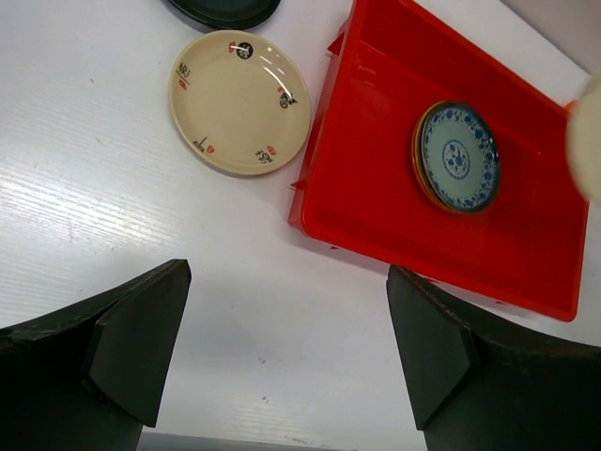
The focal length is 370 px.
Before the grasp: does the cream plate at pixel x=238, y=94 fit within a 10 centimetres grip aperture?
no

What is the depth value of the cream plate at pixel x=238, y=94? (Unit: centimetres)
38.9 centimetres

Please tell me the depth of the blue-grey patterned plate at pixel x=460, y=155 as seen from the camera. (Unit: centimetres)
49.4 centimetres

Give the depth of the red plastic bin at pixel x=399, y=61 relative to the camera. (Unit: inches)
18.9 inches

